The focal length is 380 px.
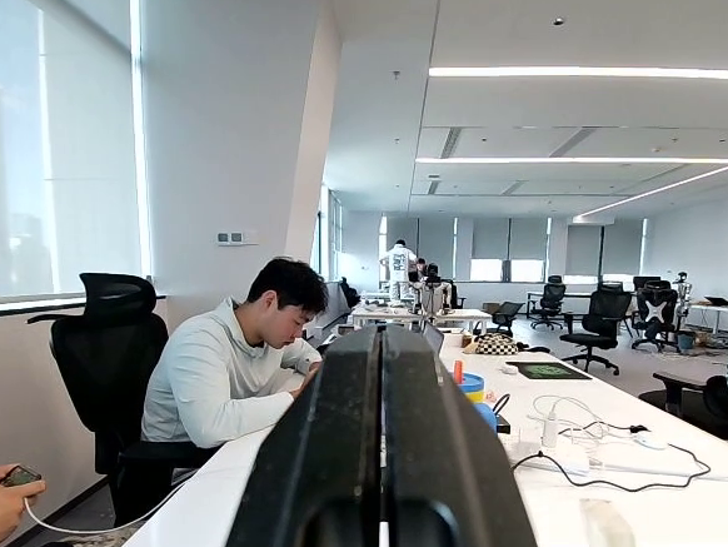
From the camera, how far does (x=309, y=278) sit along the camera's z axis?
1.165 metres

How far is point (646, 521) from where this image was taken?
550mm

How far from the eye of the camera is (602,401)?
44.55 inches

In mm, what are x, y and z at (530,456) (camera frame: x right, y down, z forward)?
(309, 338, 662)

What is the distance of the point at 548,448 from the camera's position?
0.756 metres

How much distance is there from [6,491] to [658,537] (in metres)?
1.062

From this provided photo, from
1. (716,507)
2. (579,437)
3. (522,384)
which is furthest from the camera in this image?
(522,384)

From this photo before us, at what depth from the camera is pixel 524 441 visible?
75.5cm

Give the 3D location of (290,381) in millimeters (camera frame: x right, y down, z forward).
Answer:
(-263, 388, 1333)

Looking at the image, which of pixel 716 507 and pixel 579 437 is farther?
pixel 579 437

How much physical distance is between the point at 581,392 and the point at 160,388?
131.8cm

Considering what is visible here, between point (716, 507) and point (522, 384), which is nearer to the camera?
point (716, 507)

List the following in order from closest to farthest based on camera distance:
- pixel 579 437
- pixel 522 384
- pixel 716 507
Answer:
pixel 716 507, pixel 579 437, pixel 522 384

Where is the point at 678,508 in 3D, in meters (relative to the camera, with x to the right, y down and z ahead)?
(0.528, 0.393, 0.578)

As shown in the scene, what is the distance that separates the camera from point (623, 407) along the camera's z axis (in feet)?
3.533

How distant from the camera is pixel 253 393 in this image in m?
1.161

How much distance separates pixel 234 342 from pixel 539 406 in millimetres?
930

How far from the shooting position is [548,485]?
659mm

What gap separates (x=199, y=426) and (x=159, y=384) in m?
0.302

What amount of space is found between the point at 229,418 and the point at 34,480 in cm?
35.5

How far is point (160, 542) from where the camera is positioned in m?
0.517

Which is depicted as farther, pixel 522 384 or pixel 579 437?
pixel 522 384

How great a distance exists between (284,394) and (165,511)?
0.418m
